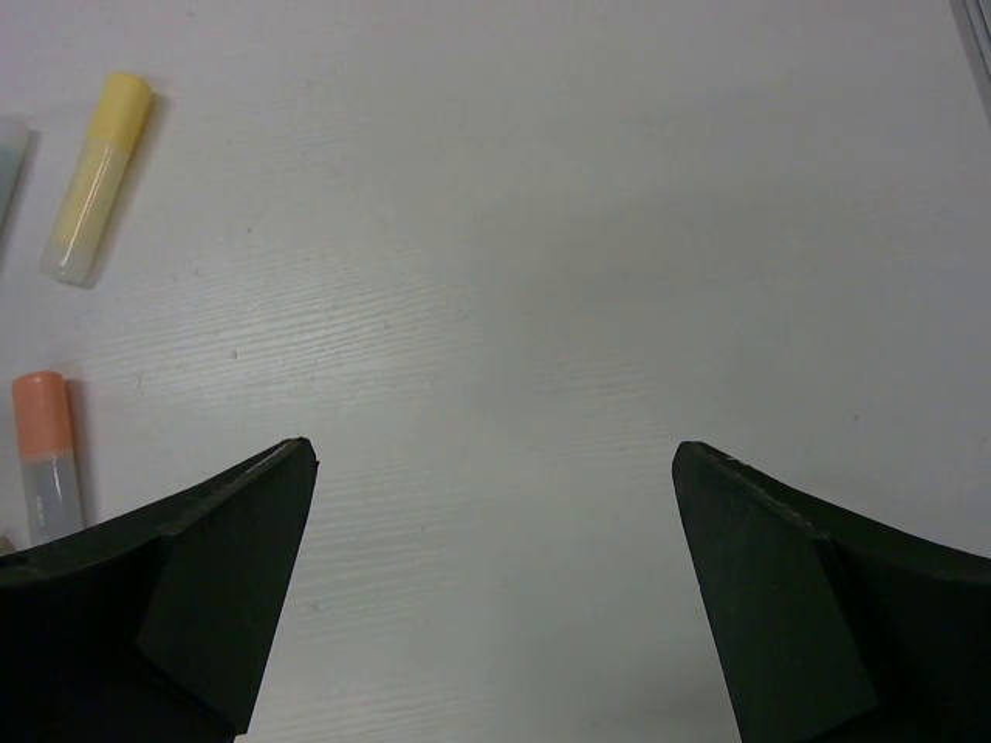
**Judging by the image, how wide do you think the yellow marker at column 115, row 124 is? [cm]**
Roughly 2.2 cm.

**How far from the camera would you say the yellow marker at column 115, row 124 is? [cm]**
Around 32.1 cm.

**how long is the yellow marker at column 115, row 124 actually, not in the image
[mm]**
It's about 116 mm long.

